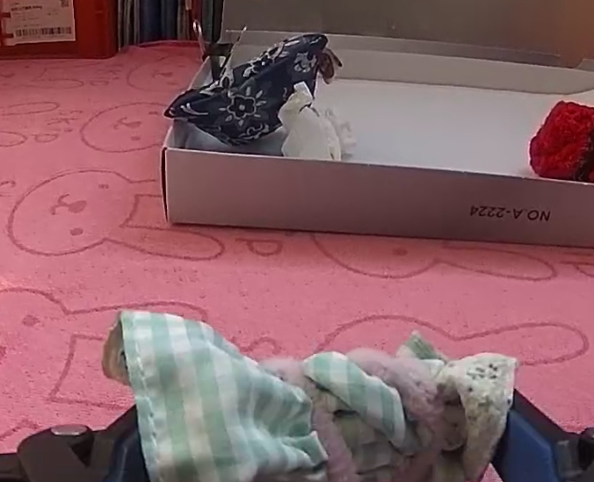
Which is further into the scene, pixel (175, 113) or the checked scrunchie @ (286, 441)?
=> Pixel (175, 113).
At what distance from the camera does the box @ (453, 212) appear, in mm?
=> 273 mm.
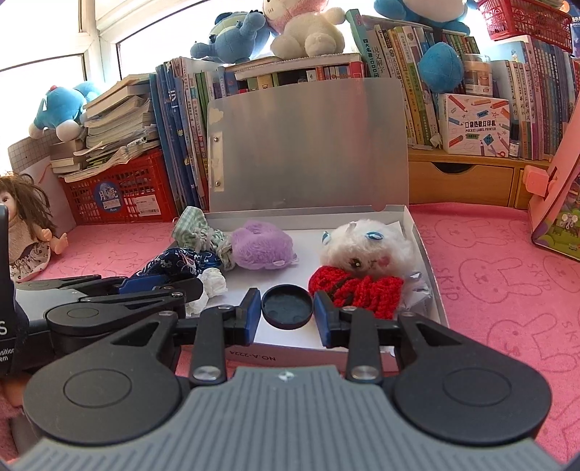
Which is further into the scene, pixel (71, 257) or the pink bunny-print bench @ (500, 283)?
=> Pixel (71, 257).
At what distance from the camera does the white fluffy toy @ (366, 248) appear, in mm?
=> 210 mm.
